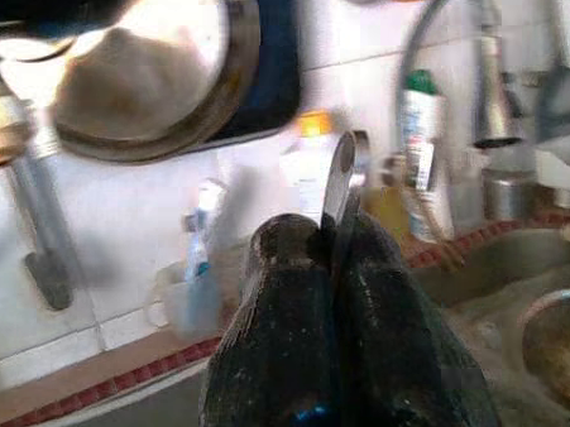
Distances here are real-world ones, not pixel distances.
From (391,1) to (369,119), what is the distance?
0.165 metres

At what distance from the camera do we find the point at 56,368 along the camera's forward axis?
0.605 m

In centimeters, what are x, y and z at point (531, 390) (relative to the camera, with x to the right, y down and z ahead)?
(29.8, 21.5, 61.6)

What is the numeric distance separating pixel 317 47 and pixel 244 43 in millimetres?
167

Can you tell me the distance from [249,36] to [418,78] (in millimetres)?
278

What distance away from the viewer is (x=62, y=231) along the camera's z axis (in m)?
0.574

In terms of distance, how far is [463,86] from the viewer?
791 mm

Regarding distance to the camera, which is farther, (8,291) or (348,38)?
(348,38)

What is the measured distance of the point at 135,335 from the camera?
2.103ft

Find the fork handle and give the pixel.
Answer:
(343, 176)

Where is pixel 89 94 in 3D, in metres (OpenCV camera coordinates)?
(-0.194, -0.118, 0.495)

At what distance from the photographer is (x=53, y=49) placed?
0.475 m

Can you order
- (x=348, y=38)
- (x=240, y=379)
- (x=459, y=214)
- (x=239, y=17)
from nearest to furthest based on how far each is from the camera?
(x=240, y=379), (x=239, y=17), (x=348, y=38), (x=459, y=214)

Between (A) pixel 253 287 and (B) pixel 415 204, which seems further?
(B) pixel 415 204

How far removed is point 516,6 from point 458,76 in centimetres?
15.5

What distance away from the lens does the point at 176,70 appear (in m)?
0.504

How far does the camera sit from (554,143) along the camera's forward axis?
804mm

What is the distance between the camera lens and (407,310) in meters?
0.068
